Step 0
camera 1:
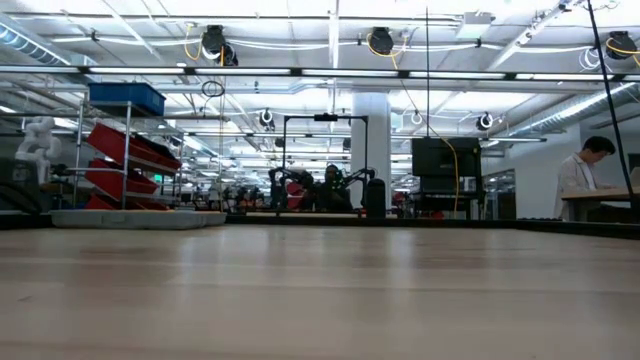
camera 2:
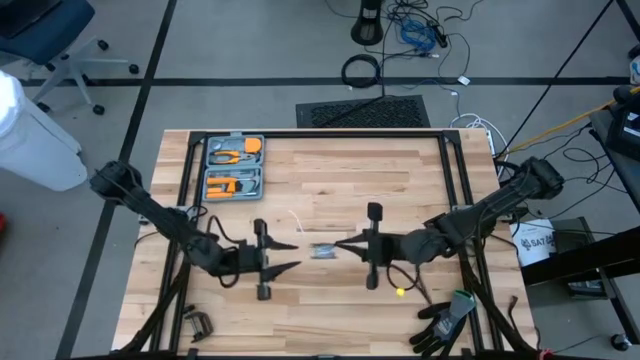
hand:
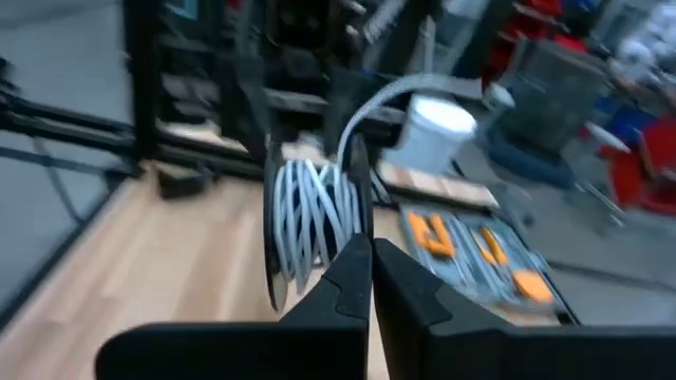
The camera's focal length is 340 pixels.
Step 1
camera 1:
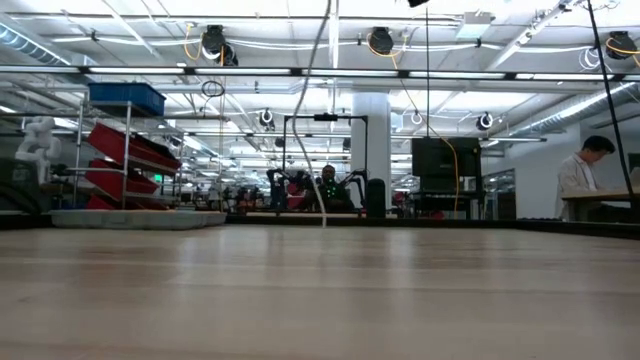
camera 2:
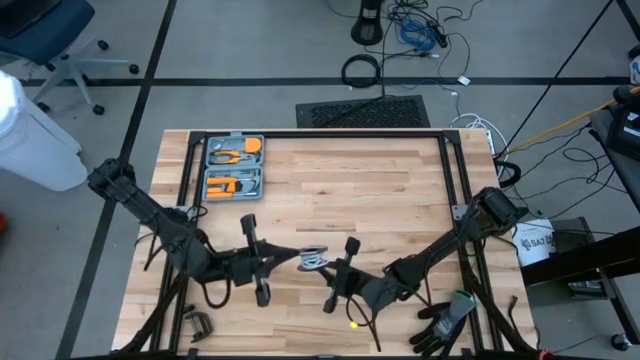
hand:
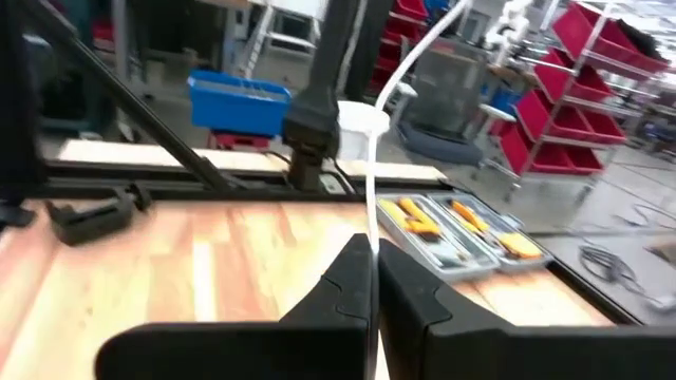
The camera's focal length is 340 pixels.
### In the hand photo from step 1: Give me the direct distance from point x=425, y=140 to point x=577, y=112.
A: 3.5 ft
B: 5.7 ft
B: 5.7 ft

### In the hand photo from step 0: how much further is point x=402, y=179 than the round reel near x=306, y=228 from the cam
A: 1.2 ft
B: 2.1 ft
B: 2.1 ft

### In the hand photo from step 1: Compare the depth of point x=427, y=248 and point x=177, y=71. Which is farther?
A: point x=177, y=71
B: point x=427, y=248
A: point x=177, y=71

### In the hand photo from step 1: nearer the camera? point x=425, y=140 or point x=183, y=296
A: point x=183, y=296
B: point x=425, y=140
A: point x=183, y=296

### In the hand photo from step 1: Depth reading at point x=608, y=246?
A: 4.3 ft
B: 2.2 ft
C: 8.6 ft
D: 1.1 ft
C: 8.6 ft

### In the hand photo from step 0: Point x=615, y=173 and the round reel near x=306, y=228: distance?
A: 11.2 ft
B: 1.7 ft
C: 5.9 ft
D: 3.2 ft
A: 11.2 ft

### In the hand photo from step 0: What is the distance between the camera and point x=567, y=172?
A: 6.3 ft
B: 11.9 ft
A: 6.3 ft

